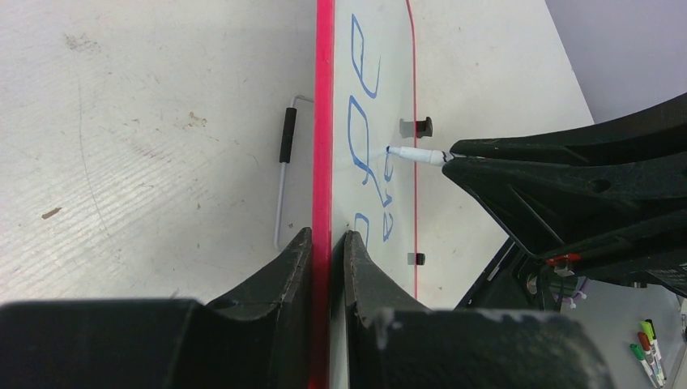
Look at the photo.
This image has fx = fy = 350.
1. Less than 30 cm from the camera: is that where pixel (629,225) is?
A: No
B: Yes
B
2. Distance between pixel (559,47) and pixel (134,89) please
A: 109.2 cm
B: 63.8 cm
B
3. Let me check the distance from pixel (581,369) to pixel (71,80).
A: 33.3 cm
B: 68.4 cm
A
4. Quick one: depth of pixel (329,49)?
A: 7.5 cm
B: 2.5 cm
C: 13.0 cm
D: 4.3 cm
C
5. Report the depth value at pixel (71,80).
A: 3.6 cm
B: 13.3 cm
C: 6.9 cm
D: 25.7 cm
D
